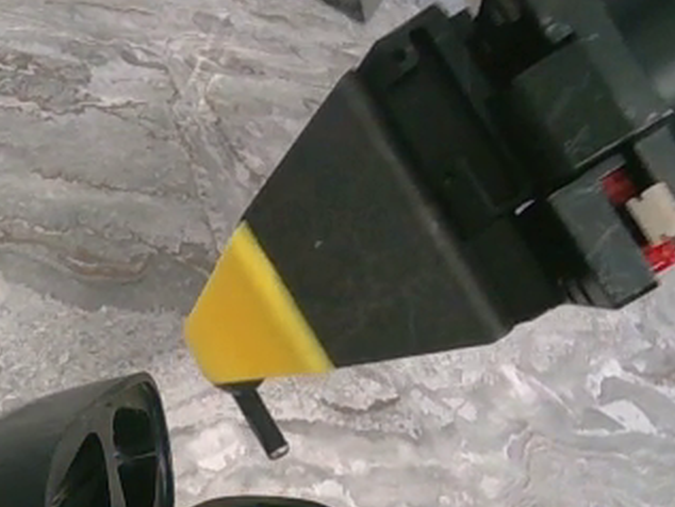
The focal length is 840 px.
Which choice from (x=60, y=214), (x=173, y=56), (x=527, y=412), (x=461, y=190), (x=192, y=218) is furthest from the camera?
(x=173, y=56)

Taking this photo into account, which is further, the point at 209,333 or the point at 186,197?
the point at 186,197

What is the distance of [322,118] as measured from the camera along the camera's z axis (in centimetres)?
16.7

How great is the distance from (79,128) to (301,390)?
0.152 metres

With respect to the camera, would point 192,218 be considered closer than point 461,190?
No

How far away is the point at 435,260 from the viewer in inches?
6.48

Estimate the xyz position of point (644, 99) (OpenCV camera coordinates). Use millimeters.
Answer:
(49, -25, 147)

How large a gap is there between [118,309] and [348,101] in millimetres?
160

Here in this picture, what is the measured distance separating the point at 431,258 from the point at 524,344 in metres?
0.271

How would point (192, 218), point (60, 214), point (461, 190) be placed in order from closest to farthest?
point (461, 190), point (60, 214), point (192, 218)

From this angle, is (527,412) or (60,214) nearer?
(60,214)

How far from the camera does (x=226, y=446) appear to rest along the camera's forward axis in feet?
0.907

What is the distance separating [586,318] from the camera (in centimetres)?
47.4

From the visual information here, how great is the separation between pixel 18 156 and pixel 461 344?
228mm

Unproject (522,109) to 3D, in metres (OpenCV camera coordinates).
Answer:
(0.031, -0.024, 0.150)

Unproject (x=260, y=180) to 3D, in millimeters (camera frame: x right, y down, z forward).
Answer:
(-37, -35, 406)

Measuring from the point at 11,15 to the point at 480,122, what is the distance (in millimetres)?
305

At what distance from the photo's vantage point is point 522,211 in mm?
171

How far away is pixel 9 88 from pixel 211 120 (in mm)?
103

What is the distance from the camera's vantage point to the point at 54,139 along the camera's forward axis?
13.63 inches

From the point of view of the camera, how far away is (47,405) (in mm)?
75

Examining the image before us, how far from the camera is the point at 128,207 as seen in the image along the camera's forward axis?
1.115 ft

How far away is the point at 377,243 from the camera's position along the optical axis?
16.6 cm
